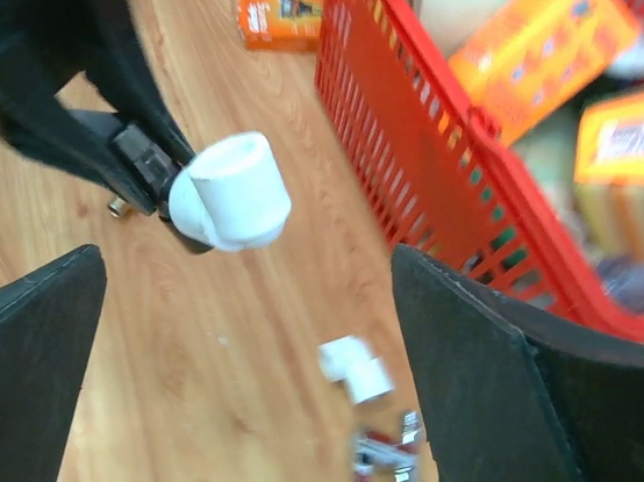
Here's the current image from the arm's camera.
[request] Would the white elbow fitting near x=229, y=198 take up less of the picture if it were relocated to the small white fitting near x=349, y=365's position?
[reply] yes
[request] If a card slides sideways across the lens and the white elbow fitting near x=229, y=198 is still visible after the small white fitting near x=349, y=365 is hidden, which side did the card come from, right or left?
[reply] right
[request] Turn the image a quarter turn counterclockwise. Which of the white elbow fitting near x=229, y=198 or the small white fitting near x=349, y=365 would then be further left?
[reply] the white elbow fitting
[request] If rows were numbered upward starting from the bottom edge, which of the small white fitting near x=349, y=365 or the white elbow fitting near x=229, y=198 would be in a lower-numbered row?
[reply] the small white fitting
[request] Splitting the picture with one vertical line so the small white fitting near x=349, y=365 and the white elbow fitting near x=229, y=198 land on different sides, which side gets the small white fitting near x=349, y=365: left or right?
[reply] right
